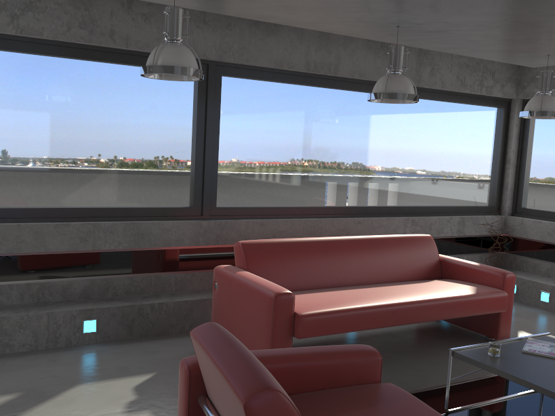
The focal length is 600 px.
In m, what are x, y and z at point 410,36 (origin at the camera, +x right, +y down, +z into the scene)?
(1.09, -1.40, 4.95)

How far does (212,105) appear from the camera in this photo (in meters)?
5.65

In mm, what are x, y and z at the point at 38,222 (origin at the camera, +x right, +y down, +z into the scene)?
(-1990, 121, 4950)

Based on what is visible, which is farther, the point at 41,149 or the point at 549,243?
the point at 549,243

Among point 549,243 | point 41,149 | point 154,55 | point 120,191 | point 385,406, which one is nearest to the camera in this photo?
point 385,406

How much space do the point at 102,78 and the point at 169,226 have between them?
4.69 feet

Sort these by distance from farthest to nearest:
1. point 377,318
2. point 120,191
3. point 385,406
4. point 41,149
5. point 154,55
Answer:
point 120,191 → point 41,149 → point 377,318 → point 154,55 → point 385,406

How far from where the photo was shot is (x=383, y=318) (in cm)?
467

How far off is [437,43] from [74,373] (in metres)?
3.94

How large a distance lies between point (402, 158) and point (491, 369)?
3.71 metres

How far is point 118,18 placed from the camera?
5041mm

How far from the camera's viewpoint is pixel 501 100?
25.3 ft

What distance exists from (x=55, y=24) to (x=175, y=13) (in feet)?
5.48

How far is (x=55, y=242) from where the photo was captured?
4.97 metres

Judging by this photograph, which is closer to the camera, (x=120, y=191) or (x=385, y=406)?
(x=385, y=406)

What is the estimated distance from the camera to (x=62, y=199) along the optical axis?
5106 millimetres

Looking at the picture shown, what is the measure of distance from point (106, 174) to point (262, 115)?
168cm

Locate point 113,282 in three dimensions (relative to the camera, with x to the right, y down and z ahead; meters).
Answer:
(-1.45, 0.66, 5.26)

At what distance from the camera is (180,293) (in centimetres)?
552

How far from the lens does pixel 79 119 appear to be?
5.11 meters

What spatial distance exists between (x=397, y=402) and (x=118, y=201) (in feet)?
11.0

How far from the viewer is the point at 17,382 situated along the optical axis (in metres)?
4.04

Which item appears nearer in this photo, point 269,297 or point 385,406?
point 385,406
